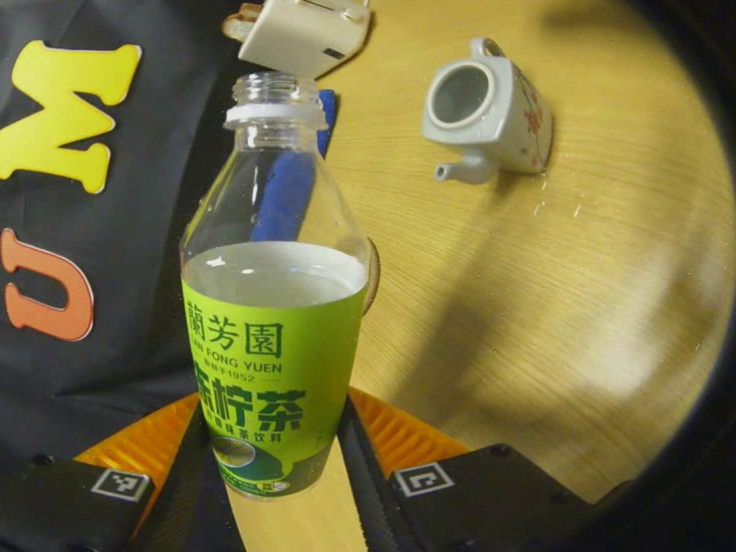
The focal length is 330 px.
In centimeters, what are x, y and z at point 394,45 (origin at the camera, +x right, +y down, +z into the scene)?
(6.2, -31.3, 30.1)

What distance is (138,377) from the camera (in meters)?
0.62

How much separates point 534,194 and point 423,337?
0.430ft

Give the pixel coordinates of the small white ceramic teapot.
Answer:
(487, 117)

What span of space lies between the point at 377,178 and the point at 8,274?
795mm

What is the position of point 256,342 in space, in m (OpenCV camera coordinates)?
(-0.029, 0.020, 0.079)

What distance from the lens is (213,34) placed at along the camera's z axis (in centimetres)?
37.5

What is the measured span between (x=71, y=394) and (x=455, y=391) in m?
0.91

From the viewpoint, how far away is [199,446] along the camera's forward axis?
0.09m

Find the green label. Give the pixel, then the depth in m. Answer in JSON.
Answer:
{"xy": [276, 356], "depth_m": 0.082}

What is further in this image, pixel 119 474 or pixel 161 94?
pixel 161 94

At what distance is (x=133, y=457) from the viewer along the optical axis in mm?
65

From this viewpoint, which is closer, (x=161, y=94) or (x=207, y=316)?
(x=207, y=316)

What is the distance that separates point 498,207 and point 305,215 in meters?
0.15

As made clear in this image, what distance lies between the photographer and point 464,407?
0.18 m

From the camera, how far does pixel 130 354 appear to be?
58.1 cm

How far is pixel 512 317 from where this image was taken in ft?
0.57

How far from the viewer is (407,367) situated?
0.748 feet

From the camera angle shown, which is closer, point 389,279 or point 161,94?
point 389,279
